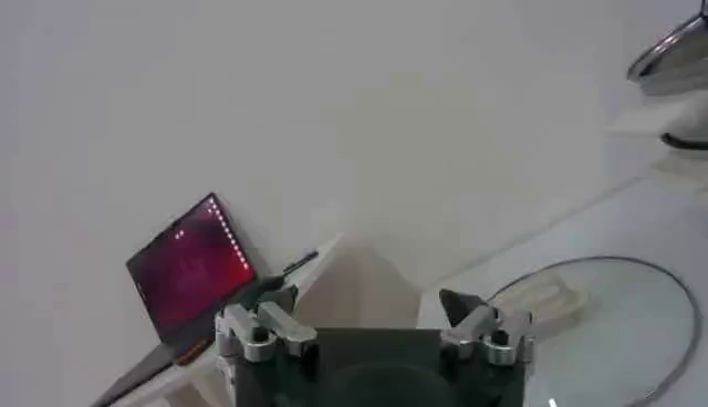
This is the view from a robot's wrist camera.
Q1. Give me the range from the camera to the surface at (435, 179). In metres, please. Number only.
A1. 0.721

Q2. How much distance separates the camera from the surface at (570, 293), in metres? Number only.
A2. 0.423

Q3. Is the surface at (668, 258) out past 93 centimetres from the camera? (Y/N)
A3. N

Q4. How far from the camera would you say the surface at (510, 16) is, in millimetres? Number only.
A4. 593

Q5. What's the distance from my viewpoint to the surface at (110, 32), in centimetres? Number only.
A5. 82.8

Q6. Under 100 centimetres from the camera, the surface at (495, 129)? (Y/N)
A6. Y

